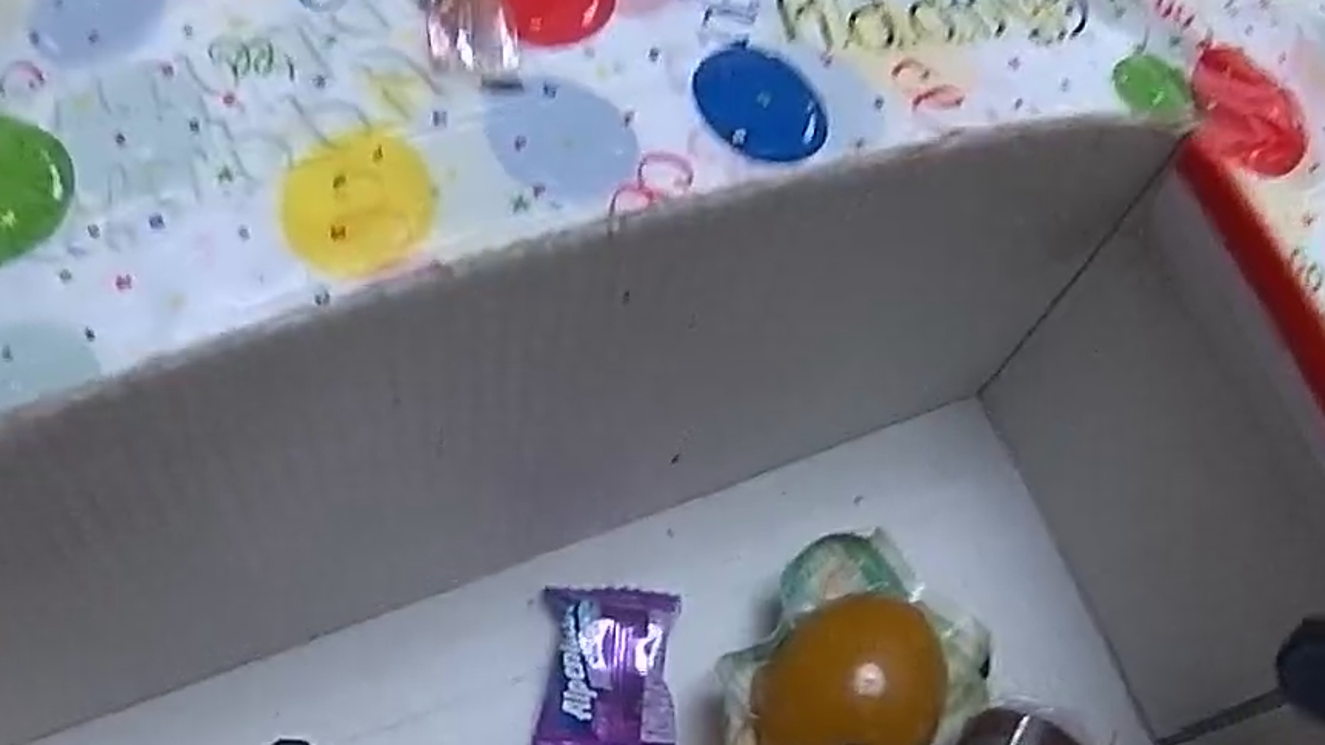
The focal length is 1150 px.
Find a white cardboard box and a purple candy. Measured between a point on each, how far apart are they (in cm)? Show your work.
White cardboard box: pixel (1002, 348), depth: about 26.0 cm
Purple candy: pixel (608, 702), depth: about 23.3 cm
Offset across the image: about 12.2 cm
Depth offset = 26.0 - 23.3 = 2.7 cm
Total distance = sqrt(offset across the image^2 + depth offset^2) = sqrt(12.2^2 + 2.7^2) = 12.5 cm
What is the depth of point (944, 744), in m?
0.232
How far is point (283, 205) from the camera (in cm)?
27.7
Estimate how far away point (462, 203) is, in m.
0.284
